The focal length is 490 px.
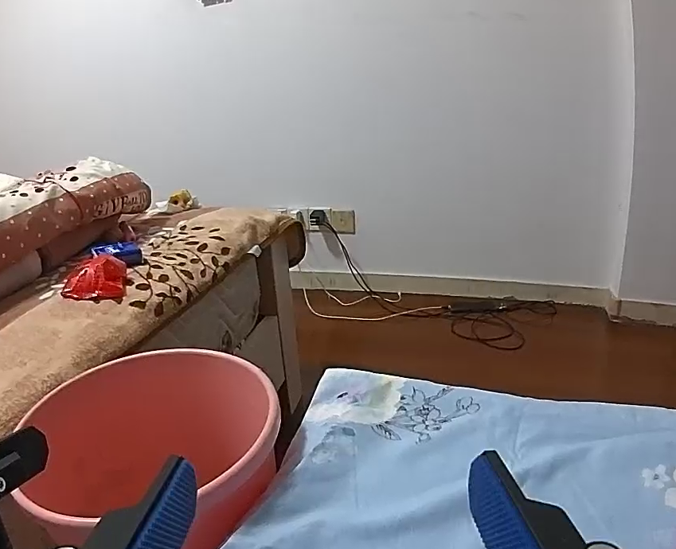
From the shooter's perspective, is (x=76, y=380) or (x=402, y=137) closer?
(x=76, y=380)

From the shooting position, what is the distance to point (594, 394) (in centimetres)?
119.4

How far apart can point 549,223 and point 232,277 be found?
1219 mm

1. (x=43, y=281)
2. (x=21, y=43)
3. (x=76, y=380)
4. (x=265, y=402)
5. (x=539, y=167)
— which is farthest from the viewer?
(x=21, y=43)

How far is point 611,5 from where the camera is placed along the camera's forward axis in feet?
4.26

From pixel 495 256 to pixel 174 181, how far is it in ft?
4.30

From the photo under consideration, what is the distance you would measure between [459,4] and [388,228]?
0.86 m

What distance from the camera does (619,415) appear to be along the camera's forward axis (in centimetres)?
33.6

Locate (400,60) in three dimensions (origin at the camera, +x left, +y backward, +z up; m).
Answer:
(-0.214, -1.574, 0.746)

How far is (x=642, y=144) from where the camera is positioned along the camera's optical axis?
1.33m

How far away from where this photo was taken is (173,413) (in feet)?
1.41

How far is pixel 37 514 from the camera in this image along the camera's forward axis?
233 mm

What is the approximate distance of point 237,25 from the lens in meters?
1.66

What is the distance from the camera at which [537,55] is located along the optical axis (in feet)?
4.74

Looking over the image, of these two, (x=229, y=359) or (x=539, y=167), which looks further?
(x=539, y=167)

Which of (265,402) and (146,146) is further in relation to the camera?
(146,146)

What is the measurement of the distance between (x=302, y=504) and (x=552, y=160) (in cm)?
157.9

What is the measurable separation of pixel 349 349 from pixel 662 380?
0.98 m

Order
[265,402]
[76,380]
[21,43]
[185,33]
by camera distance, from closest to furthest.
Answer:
[265,402] → [76,380] → [185,33] → [21,43]

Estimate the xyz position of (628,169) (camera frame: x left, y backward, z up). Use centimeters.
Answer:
(-96.2, -140.9, 37.8)

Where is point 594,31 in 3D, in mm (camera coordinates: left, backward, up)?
(-854, -1352, 852)

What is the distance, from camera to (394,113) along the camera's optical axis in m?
1.65

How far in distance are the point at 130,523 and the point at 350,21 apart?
175.8 cm
